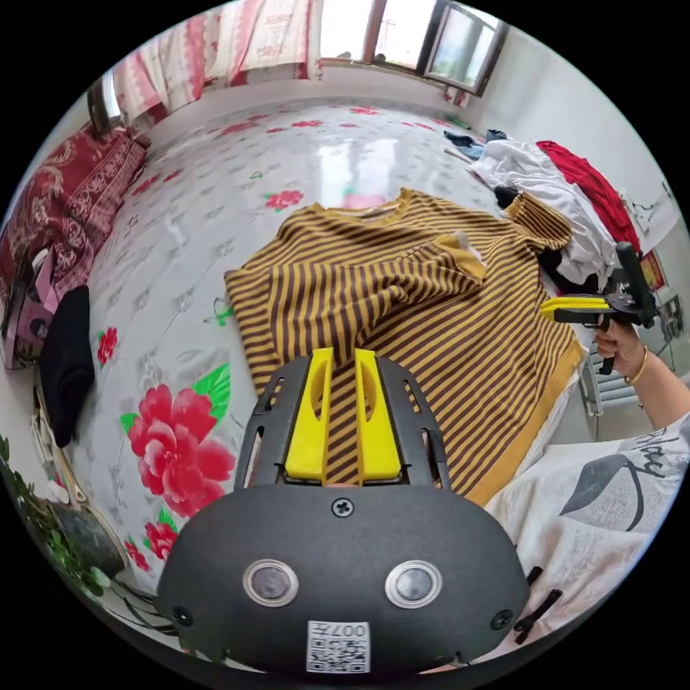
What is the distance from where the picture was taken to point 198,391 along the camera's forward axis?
205mm

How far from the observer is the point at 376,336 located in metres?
0.240

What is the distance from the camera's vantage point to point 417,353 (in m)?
0.241

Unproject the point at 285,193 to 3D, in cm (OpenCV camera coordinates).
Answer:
(-12.2, -31.4, 32.2)

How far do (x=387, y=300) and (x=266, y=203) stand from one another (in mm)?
311

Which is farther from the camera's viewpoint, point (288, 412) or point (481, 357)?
point (481, 357)

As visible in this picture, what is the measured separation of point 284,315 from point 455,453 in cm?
26.7

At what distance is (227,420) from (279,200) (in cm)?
38.8

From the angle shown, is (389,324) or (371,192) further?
(371,192)

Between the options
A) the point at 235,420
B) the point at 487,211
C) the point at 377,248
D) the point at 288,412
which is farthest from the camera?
the point at 487,211

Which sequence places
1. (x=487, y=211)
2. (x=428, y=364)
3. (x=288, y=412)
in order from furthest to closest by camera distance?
(x=487, y=211) → (x=428, y=364) → (x=288, y=412)

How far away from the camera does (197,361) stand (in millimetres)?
216

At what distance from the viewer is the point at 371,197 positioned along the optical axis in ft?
1.101

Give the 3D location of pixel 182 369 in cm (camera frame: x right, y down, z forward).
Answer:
(-21.2, 2.5, 21.0)

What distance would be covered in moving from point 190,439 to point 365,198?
492 millimetres

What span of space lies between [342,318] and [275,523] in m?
0.198

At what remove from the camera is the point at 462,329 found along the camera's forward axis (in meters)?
0.254

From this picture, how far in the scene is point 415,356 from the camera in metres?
0.240

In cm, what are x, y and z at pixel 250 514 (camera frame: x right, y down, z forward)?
(-2.7, 4.6, 4.1)

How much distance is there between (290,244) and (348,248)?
0.286ft

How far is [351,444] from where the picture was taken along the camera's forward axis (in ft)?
0.652

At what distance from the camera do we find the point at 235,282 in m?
0.242

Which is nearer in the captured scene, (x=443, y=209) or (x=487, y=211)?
(x=443, y=209)
